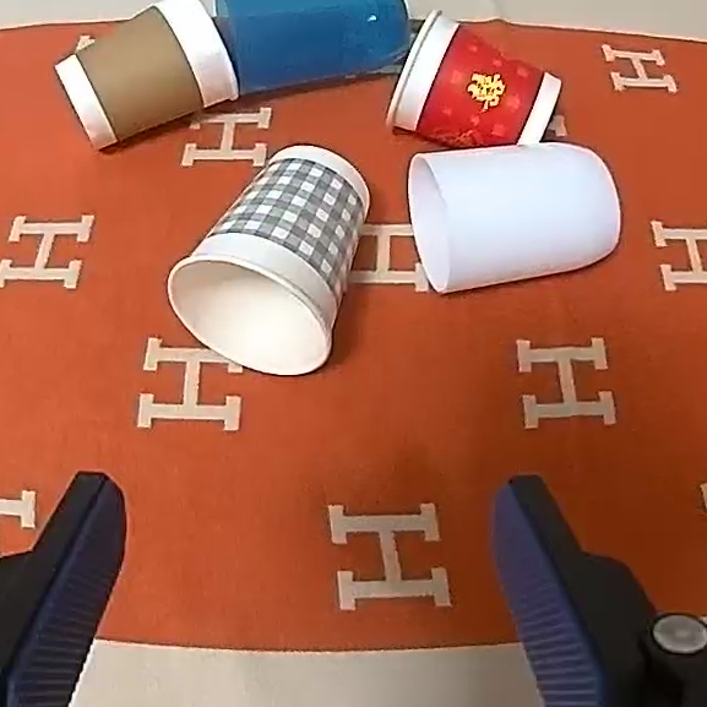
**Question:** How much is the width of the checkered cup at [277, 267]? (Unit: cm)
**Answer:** 6.4cm.

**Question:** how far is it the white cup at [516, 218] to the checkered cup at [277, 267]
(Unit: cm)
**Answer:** 11.7cm.

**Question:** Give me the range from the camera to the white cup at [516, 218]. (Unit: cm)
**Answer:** 34.2cm.

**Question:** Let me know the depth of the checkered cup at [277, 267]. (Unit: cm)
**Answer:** 30.5cm.

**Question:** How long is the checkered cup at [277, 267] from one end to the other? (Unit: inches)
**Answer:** 4.2in.

